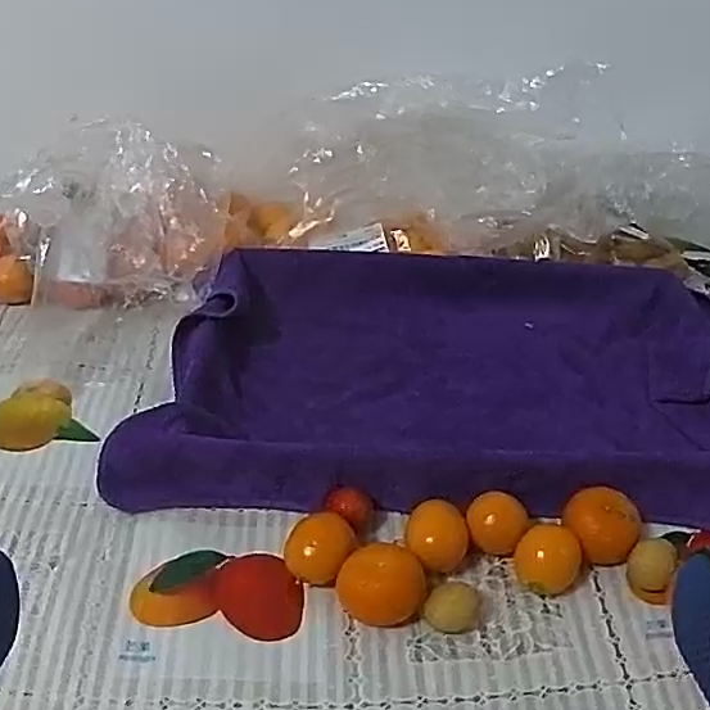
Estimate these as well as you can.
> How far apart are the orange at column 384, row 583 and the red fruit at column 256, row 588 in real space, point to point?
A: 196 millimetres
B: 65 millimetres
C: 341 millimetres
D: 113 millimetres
B
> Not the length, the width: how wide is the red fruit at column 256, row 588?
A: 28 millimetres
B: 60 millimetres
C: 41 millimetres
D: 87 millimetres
C
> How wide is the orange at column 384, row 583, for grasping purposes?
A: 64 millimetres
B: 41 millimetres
B
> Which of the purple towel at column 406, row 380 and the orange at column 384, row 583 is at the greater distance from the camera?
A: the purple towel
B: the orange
A
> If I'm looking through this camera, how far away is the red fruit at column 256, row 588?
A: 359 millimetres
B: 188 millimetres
A
